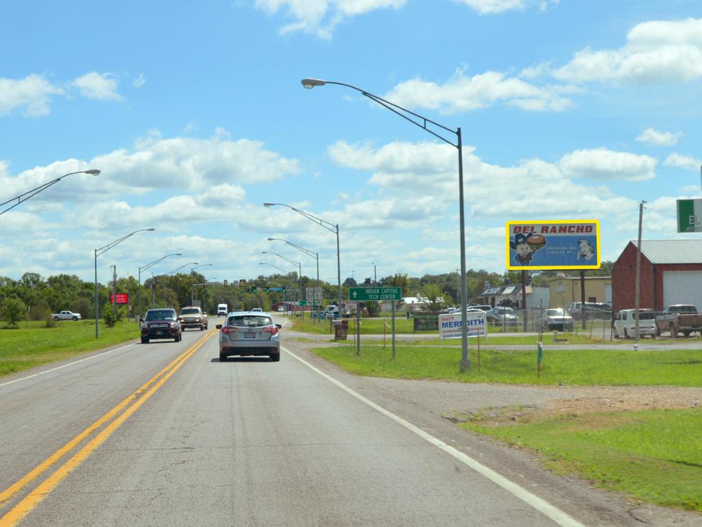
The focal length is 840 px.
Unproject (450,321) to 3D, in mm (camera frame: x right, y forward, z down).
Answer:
(3068, 25703, 1782)

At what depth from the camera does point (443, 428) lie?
12.0m

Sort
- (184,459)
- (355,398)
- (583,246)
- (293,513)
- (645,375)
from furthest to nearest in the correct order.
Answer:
(583,246) > (645,375) > (355,398) > (184,459) > (293,513)

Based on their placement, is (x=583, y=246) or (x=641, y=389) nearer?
(x=641, y=389)

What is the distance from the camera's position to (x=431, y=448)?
32.8ft

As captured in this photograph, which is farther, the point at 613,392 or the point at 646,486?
the point at 613,392

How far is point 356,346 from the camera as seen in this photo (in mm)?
38812

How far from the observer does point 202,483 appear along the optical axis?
25.9 ft

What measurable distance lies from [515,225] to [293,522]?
61.9 meters

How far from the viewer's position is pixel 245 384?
1886 cm

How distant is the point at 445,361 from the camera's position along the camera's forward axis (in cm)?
3080

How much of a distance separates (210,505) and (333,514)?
1.09 metres

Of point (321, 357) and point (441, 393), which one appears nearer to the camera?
point (441, 393)

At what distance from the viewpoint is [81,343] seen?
1940 inches

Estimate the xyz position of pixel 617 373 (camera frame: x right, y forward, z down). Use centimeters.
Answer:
(785, 2464, 324)

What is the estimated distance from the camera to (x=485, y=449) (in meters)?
10.1

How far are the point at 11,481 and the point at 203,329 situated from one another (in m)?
62.6

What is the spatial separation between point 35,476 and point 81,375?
51.0 ft

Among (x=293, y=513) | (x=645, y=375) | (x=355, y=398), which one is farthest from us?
(x=645, y=375)

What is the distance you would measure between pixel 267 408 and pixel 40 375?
12816 mm

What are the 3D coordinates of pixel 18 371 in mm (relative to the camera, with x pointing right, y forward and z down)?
(-10786, 27141, 3506)

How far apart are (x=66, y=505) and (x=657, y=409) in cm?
1046

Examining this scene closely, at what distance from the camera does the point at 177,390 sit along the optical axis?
57.8 ft
